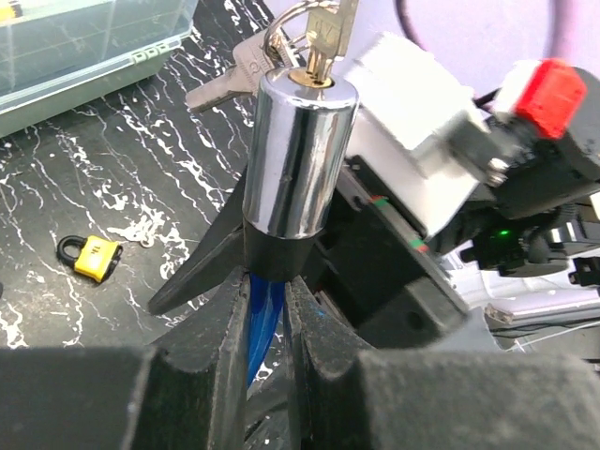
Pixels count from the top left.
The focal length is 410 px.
What distance separates the point at <401, 52> from the camera? Measure in centimetres. Use a full sentence.

The point at <401, 52> lies at roughly 13.8 centimeters from the camera.

What distance separates the point at <432, 303> from the camera? Measure in centimetres. Use a full sentence.

The point at <432, 303> lies at roughly 15.4 centimeters from the camera.

What distance separates the point at <60, 291> from the camera? Measure in centimetres. Use a full sentence.

The point at <60, 291> lies at roughly 45.2 centimeters from the camera.

What distance separates the point at <68, 128> from the camera? Measure in centimetres. Use a full sentence.

The point at <68, 128> lies at roughly 52.1 centimeters from the camera.

What distance separates the point at <231, 383> from the camera? Measure in centimetres. Use a full sentence.

The point at <231, 383> lies at roughly 7.9 centimeters from the camera.

What distance separates the point at <146, 143> from the camera? Measure in centimetres. Use a full sentence.

The point at <146, 143> lies at roughly 58.2 centimeters from the camera.

camera to the point at <160, 232> distance pls
Measure in centimetres. Use a full sentence.

The point at <160, 232> has a depth from the camera of 55.0 centimeters.

